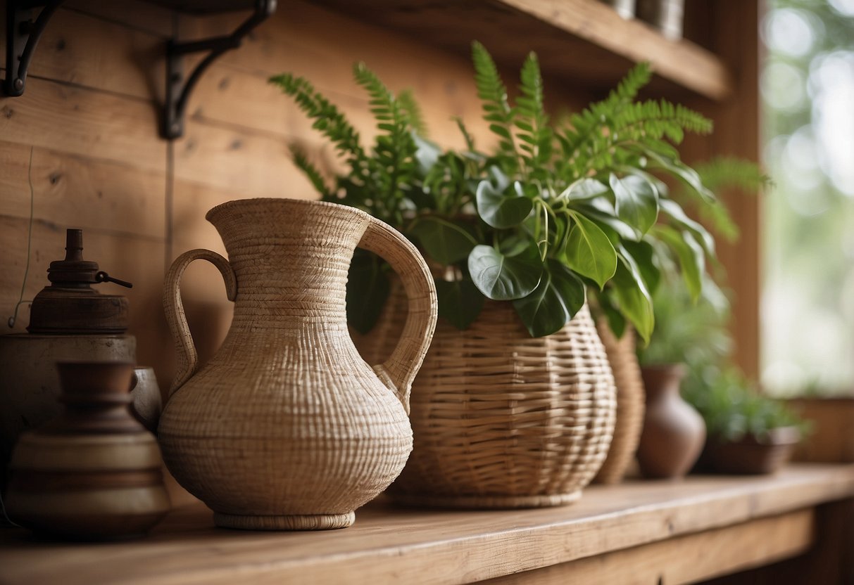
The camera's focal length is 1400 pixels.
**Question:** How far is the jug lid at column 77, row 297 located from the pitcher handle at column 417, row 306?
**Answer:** About 0.30 m.

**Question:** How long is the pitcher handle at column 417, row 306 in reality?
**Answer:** 0.16 m.

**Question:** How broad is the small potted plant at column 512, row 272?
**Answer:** Probably around 0.44 m.

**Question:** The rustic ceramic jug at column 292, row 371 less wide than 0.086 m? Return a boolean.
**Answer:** false

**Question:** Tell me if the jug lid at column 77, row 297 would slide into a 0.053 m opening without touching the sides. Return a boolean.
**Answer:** false

